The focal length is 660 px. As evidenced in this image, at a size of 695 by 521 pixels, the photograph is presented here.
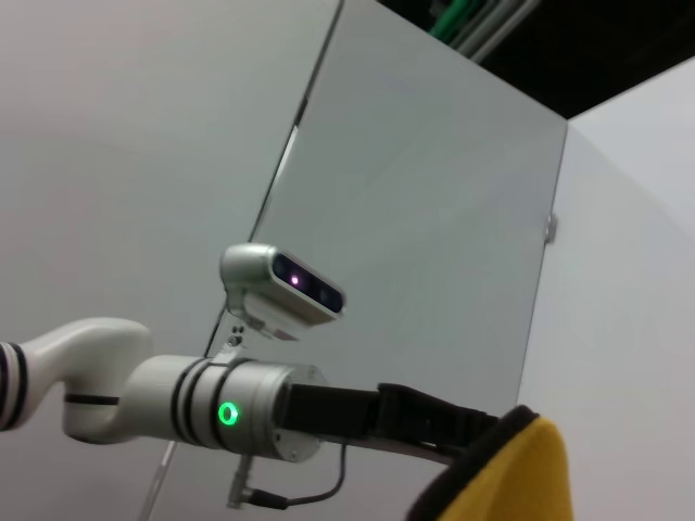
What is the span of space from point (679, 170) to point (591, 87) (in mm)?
2810

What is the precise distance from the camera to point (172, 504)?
0.665 metres

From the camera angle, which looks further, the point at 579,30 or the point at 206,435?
the point at 579,30

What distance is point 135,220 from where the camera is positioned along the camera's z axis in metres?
0.717

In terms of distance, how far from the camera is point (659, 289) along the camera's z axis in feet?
2.467

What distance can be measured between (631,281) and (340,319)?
1.151 ft

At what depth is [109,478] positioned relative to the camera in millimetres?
646

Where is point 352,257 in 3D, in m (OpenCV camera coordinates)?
(-0.003, -0.006, 0.813)

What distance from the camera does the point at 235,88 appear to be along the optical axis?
797 millimetres

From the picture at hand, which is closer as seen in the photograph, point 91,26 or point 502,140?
point 91,26

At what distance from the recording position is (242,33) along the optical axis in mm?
818

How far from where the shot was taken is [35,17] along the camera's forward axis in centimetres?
72.4

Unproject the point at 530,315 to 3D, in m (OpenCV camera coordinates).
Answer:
(0.244, 0.074, 0.917)

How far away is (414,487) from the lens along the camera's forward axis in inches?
30.71

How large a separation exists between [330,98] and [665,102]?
44.0cm

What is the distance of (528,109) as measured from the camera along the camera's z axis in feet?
3.259

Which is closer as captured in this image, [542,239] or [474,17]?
[542,239]

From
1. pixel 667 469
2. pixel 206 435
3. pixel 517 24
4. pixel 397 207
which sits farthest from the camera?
pixel 517 24

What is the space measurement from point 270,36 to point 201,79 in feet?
0.374

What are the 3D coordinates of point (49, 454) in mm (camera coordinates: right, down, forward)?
(-289, 182, 629)

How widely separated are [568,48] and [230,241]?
2935 mm

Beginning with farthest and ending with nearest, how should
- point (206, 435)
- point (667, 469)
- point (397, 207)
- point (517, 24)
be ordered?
point (517, 24)
point (397, 207)
point (667, 469)
point (206, 435)

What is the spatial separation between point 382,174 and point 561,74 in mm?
2842
